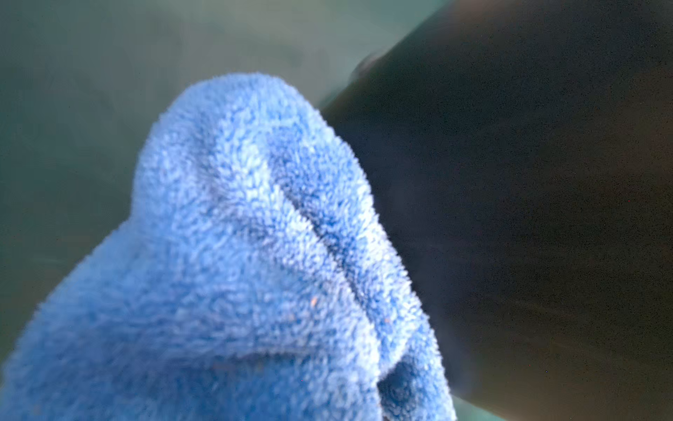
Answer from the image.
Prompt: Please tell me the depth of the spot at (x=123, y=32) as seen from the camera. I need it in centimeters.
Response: Around 11.6 cm.

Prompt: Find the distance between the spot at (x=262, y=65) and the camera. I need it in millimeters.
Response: Around 153 mm.

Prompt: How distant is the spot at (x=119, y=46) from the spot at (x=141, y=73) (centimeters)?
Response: Around 1.3 cm.

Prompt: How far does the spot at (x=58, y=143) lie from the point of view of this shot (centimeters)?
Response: Around 10.3 cm.

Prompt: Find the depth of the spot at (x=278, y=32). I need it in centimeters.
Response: Around 16.1 cm.

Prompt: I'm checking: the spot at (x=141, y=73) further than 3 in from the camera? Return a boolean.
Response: True

